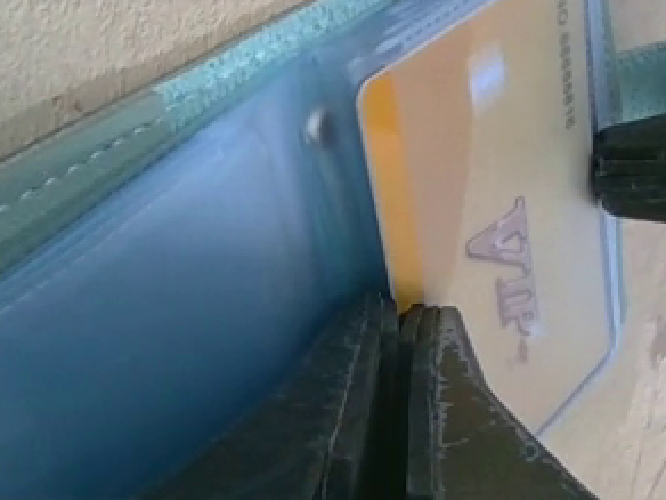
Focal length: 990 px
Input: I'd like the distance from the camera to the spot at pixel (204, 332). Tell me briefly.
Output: 5.1 inches.
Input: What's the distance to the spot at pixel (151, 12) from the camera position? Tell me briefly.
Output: That's 4.6 inches.
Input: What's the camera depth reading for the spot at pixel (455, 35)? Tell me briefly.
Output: Its depth is about 5.8 inches.
